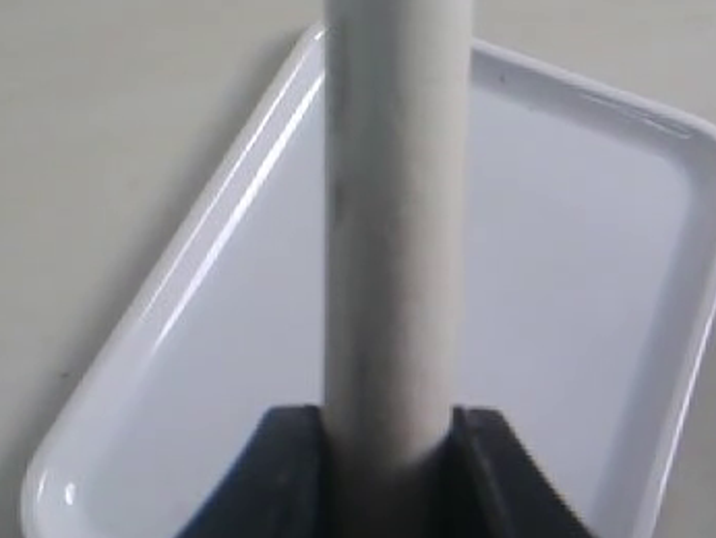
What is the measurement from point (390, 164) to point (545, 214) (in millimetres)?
328

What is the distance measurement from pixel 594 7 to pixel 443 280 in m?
0.400

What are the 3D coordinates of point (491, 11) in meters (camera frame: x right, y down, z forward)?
(0.061, -0.118, 0.458)

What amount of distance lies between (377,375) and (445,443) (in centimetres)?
1.5

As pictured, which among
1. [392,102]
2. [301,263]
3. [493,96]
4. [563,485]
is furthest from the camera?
[493,96]

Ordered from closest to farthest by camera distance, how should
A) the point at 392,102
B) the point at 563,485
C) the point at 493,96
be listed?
1. the point at 392,102
2. the point at 563,485
3. the point at 493,96

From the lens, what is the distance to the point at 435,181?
0.289 ft

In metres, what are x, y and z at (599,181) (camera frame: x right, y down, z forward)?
(0.099, -0.036, 0.414)

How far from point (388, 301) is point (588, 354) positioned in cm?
30.0

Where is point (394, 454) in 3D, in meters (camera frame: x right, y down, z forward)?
(0.003, 0.017, 0.097)

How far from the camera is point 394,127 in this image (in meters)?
0.085

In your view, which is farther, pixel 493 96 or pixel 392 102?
pixel 493 96

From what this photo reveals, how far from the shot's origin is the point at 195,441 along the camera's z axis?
0.361 m

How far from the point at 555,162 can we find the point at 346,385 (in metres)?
0.337

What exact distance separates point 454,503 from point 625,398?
0.931 ft

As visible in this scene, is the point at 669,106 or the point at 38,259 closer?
the point at 38,259

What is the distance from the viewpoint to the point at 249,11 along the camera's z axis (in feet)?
1.494

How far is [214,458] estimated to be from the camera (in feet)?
1.176

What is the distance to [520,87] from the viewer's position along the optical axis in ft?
1.420

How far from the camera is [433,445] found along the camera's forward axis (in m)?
0.099

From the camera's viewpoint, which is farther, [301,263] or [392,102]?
[301,263]

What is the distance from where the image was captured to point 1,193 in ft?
1.342

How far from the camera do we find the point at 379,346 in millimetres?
93
